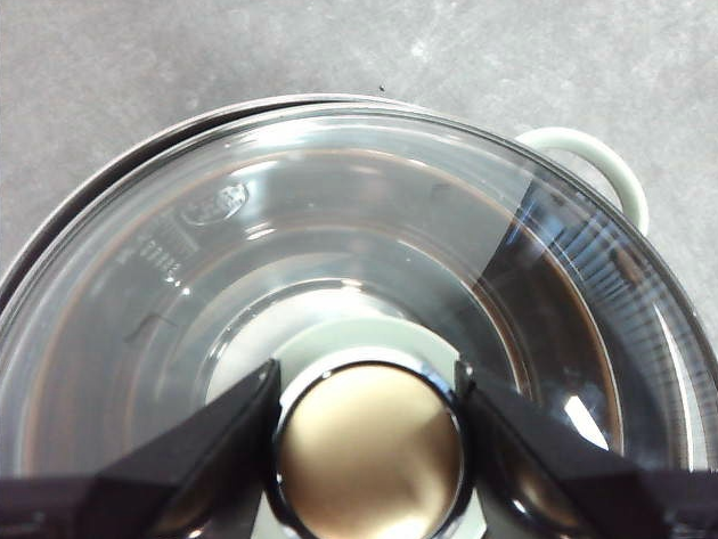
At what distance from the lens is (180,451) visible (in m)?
0.087

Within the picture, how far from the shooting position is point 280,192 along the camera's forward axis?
7.06 inches

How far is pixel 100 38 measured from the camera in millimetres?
349

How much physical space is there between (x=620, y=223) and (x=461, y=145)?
2.34 inches

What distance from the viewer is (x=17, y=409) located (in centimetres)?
15.7

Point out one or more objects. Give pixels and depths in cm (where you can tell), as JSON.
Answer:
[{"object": "glass", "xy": [370, 225]}, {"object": "knob", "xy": [370, 454], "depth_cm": 10.4}]

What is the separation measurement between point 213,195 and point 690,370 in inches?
6.60

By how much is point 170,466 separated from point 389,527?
0.147ft

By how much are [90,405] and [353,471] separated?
0.112m

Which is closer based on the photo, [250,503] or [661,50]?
[250,503]

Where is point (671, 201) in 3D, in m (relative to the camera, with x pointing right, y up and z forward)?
(0.211, 0.046, 0.348)

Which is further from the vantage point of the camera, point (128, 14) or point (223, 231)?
point (128, 14)

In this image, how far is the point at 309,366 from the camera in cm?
11.1

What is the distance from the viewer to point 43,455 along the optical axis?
163 mm

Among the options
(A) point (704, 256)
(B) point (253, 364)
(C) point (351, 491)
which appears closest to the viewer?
(C) point (351, 491)

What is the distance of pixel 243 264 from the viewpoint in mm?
191

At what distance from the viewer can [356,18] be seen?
363 millimetres

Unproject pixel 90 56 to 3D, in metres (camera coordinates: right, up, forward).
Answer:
(-0.177, 0.141, 0.346)
